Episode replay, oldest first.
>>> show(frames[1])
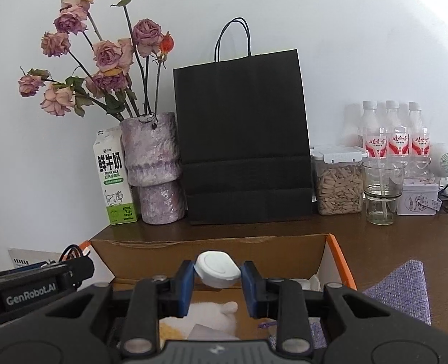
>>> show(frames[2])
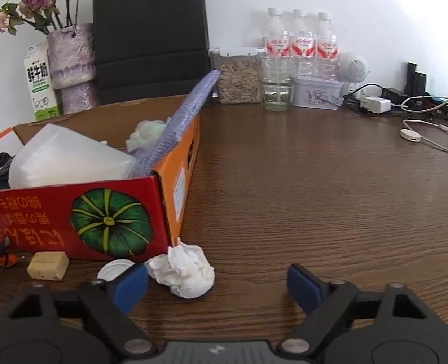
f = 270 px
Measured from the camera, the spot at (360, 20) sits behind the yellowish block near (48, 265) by 384 mm.
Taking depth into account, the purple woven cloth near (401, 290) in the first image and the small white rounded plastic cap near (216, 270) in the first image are 110 mm apart.
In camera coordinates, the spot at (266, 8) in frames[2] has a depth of 554 mm.
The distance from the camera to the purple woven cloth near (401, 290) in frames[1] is 122 mm.
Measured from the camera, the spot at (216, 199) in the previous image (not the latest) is 541 mm away.
